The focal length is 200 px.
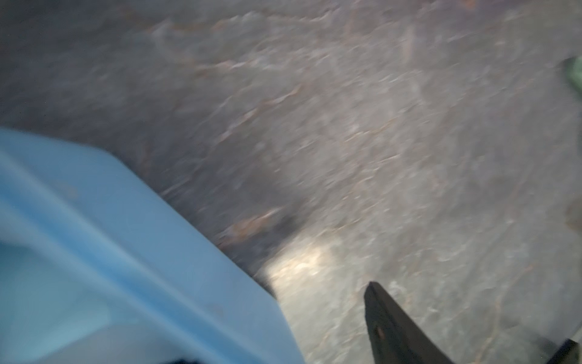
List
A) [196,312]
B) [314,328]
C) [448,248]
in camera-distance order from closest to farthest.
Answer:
[196,312], [314,328], [448,248]

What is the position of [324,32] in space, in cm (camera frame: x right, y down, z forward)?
(2.0, -8.4, 12.4)

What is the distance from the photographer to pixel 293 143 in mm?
122

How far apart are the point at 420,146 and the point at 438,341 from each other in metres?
0.164

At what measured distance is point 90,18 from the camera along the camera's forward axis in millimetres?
87

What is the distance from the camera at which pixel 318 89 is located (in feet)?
0.411

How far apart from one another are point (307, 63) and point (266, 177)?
6.8 cm

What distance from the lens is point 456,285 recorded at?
184mm

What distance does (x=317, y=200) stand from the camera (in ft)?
0.428

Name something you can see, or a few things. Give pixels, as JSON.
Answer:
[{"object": "open light blue toolbox", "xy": [126, 252]}]

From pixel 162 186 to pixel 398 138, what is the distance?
15.3 cm

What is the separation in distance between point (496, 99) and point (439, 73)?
0.249ft

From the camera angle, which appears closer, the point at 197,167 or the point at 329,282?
the point at 197,167

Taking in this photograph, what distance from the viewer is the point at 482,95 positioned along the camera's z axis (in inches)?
6.99

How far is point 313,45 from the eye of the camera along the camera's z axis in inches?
4.81

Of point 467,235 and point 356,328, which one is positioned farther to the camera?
point 467,235

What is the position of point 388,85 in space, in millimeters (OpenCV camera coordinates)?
(68, -62, 143)

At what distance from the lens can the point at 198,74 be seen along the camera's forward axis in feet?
0.337
